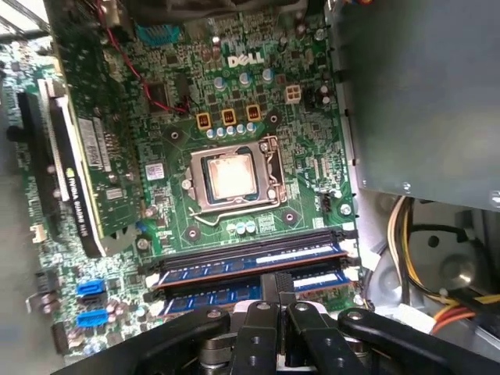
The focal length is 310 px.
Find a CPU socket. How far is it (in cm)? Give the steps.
Pixel: (238, 179)
Opposite edges: (187, 192), (282, 171)
Apparent size = √((282 − 187)² + (192 − 171)²) = 97 px
True size ≈ 7.3 cm
Depth = focal length × true size / apparent size = 310 × 7.3 / 97 = 23.3 cm
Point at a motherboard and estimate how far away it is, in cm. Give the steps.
Pixel: (200, 124)
Opposite edges: (25, 186), (343, 141)
Apparent size = √((343 − 25)² + (186 − 141)²) = 321 px
True size ≈ 24.3 cm
Depth = focal length × true size / apparent size = 310 × 24.3 / 321 = 23.5 cm
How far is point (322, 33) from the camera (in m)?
0.23
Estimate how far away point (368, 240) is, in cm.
24.9
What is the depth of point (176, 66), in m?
0.23
